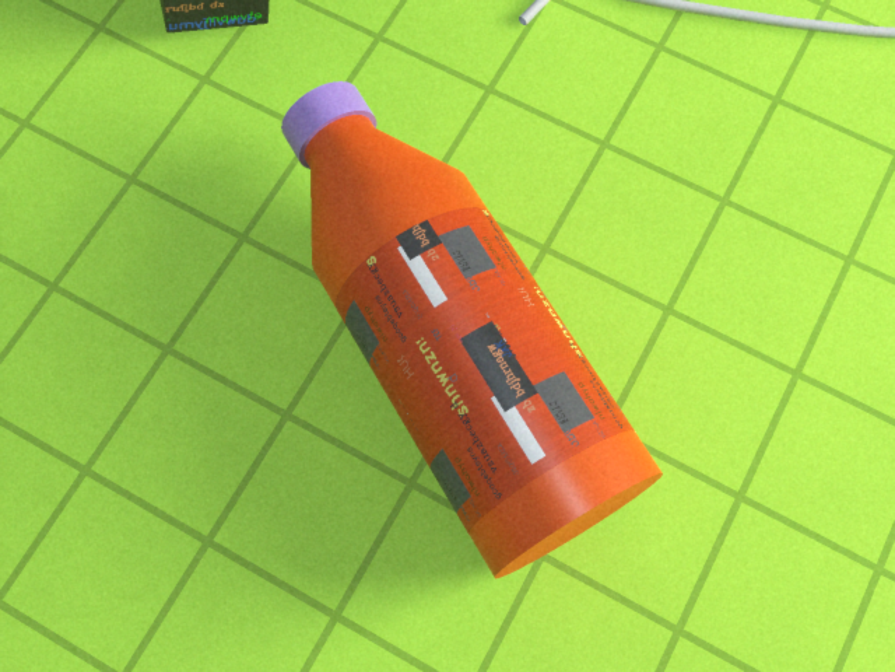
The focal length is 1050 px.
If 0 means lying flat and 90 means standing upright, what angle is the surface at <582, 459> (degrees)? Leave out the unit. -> 11
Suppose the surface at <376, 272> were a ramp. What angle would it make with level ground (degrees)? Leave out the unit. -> 33
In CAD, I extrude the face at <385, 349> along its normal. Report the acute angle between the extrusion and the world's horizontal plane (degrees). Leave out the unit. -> 33
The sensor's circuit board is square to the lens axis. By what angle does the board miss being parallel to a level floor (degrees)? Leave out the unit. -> 20
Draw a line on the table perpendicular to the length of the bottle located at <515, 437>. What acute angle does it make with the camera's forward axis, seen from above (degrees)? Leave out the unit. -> 60
